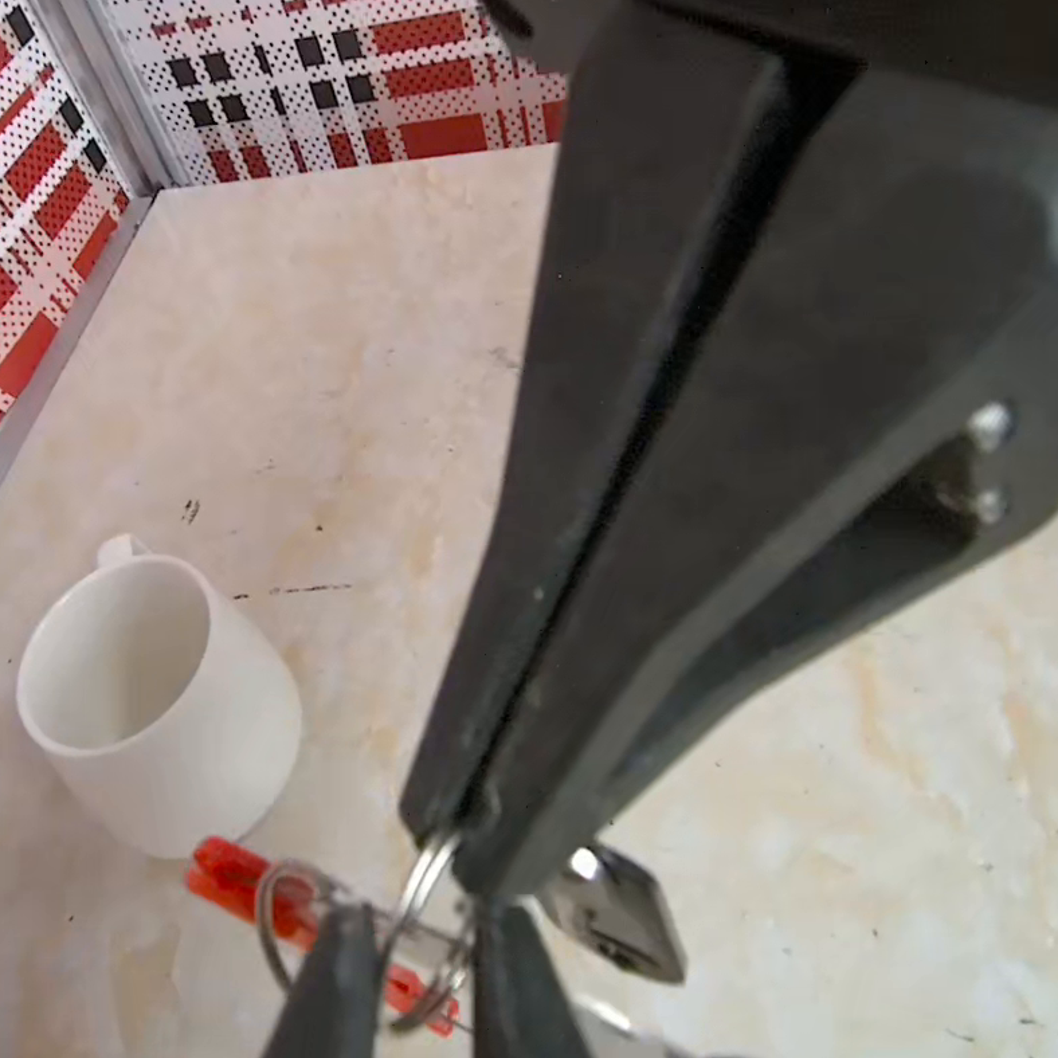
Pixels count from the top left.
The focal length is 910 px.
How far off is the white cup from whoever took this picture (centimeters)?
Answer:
33.2 centimeters.
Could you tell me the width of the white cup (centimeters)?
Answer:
11.5 centimeters.
